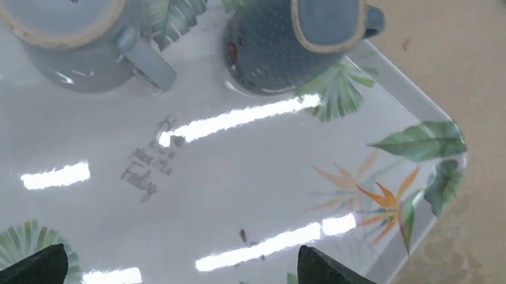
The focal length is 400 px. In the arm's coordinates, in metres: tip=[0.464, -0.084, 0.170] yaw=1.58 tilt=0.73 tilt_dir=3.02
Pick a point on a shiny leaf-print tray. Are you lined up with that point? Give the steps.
Shiny leaf-print tray: at (239, 187)
Where the gripper would land if lowered straight down: (165, 199)
Gap right in the picture ≈ 0.055 m
Gap up in the picture ≈ 0.007 m
Picture right, in the arm's axes = (cos(yaw), sin(yaw)) = (cos(1.58), sin(1.58)) = (-0.009, 1.000)
Picture up, in the arm's axes = (-sin(yaw), cos(yaw)) = (-1.000, -0.009)
Move = gap right × picture right + gap up × picture up = 0.055 × (-0.009, 1.000) + 0.007 × (-1.000, -0.009) = (-0.007, 0.055) m
New position = tip + move = (0.464, -0.084) + (-0.007, 0.055) = (0.457, -0.029) m
Length of the move = √((-0.007)² + 0.055²) = 0.055 m
Lined up (within 0.02 m)? 0.055 ≥ 0.02, so no
